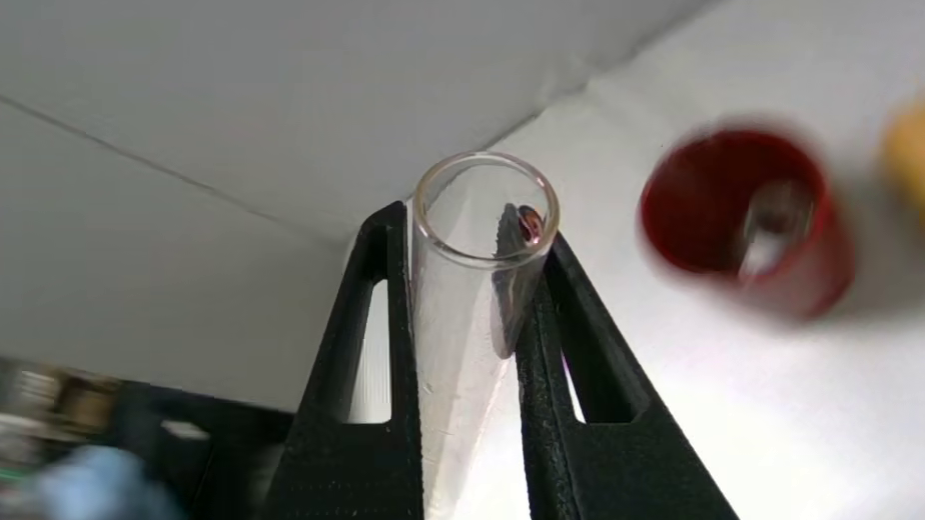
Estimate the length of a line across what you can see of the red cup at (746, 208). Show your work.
Physical size ≈ 10.2 cm
Endpoints: (658, 164), (854, 262)
Apparent size = √((854 − 658)² + (262 − 164)²) = 219 px
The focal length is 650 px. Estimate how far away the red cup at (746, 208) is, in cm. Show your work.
Depth = focal length × physical size / apparent size = 650 × 10.2 / 219 = 30.3 cm
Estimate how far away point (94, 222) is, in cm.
57.4
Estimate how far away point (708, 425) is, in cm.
34.6
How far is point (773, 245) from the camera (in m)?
0.337
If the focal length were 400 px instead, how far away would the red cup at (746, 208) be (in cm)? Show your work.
Depth = focal length × physical size / apparent size = 400 × 10.2 / 219 = 18.6 cm
